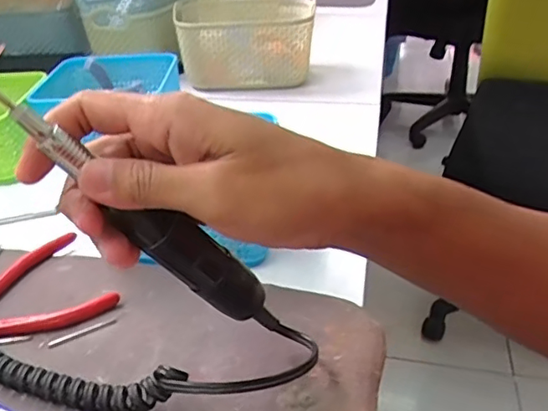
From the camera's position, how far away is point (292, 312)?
0.351 metres

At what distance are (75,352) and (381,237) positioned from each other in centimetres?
19.5

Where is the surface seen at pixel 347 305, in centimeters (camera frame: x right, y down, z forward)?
(4.7, 6.3, 35.8)

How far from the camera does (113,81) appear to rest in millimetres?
595

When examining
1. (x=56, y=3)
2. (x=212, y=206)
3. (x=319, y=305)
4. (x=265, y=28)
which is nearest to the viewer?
(x=212, y=206)

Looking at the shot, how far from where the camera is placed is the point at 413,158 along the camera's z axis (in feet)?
7.044

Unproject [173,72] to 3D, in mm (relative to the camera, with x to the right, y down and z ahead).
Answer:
(-110, -146, 604)

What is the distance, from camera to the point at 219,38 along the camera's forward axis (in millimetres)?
630

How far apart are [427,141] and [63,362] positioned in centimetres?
193.4

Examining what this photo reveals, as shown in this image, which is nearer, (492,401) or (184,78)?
(184,78)

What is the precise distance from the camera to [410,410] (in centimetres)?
113.7

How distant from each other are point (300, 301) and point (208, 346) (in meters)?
0.068

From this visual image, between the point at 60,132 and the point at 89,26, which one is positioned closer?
the point at 60,132

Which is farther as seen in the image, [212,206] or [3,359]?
[3,359]

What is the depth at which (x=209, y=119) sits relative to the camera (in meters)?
0.229

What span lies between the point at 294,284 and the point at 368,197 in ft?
0.476

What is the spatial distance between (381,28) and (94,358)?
0.667 metres

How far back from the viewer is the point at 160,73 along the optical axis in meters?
0.603

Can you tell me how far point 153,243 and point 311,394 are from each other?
0.121m

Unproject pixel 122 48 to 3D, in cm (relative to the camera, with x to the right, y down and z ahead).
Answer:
(-19.2, -20.0, 69.7)

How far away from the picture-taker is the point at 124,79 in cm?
59.7

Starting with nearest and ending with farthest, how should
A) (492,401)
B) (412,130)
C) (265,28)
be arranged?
1. (265,28)
2. (492,401)
3. (412,130)

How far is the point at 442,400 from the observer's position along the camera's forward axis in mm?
1123
